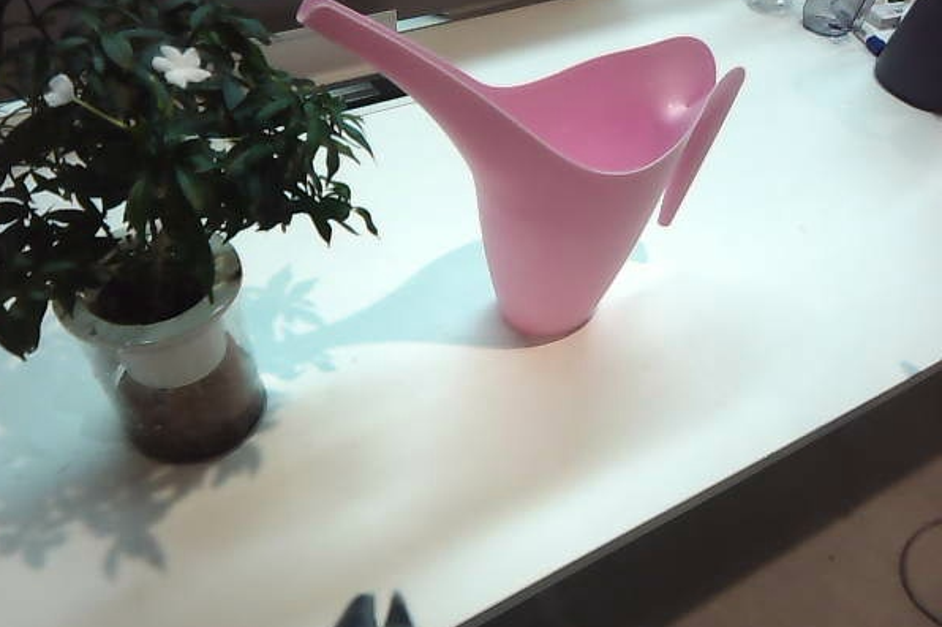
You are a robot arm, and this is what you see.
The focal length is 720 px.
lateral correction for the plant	left by 4.6 inches
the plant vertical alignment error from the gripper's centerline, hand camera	up by 0.4 inches
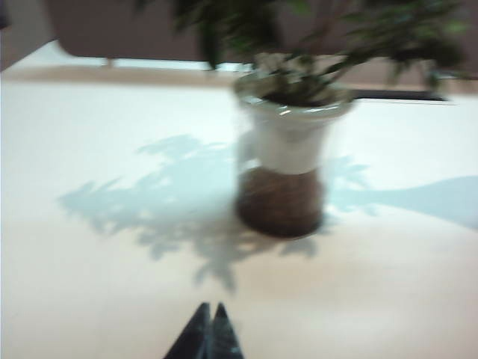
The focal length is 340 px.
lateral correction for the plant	right by 5.1 inches
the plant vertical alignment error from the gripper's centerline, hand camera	up by 2.1 inches
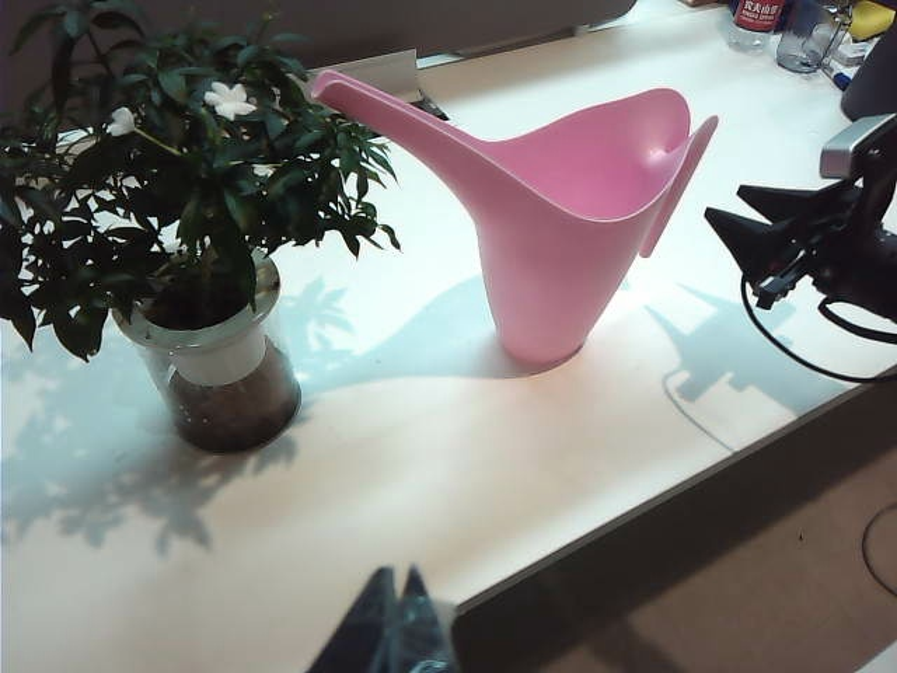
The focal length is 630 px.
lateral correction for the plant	left by 5.2 inches
